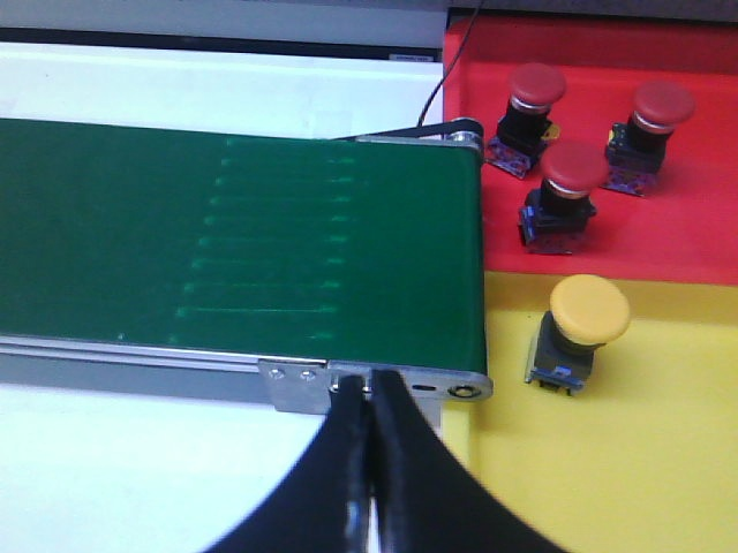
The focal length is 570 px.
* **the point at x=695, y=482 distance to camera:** 30.8 cm
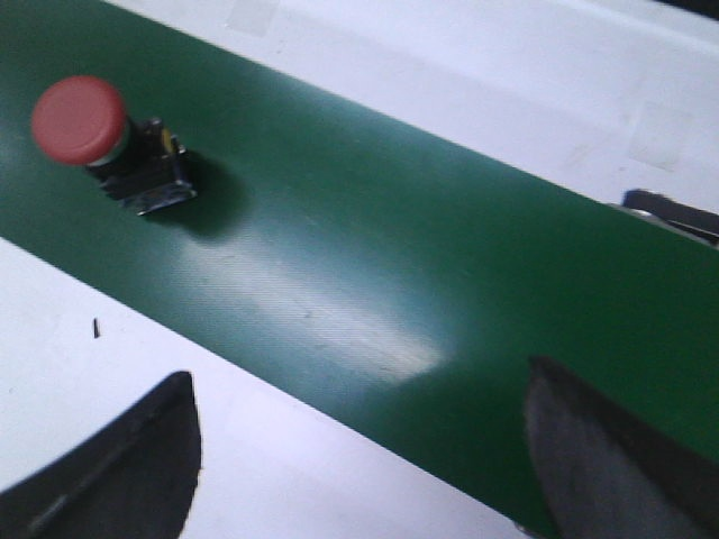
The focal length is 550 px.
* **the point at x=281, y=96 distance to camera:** 29.4 cm
